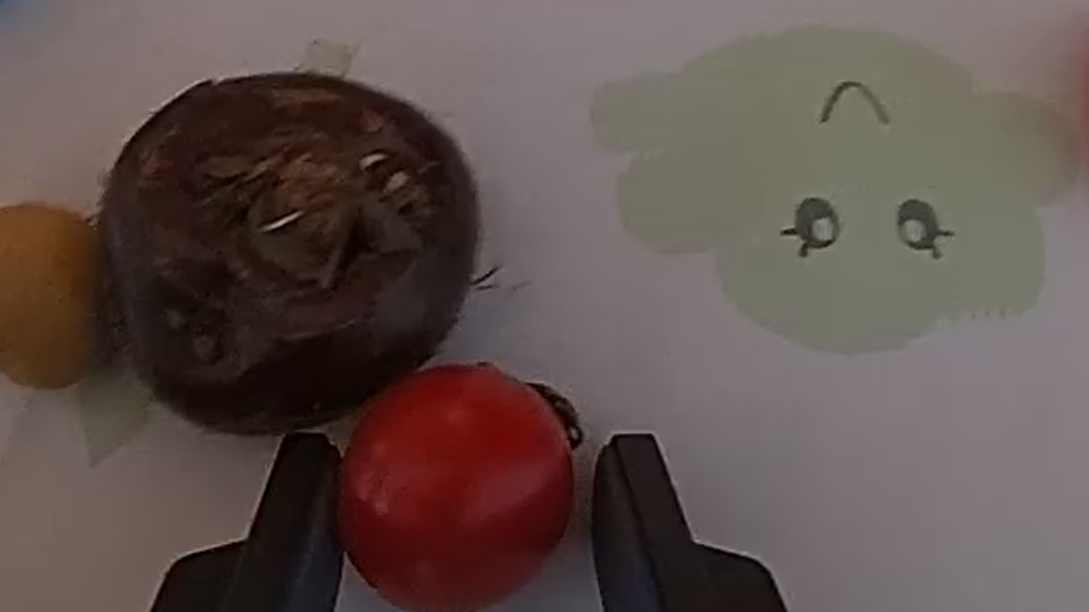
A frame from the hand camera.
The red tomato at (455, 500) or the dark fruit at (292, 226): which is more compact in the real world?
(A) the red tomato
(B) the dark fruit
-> A
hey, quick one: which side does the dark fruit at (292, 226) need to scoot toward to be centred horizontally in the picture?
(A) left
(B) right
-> B
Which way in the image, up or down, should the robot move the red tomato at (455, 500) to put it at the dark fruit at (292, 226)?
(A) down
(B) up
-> B
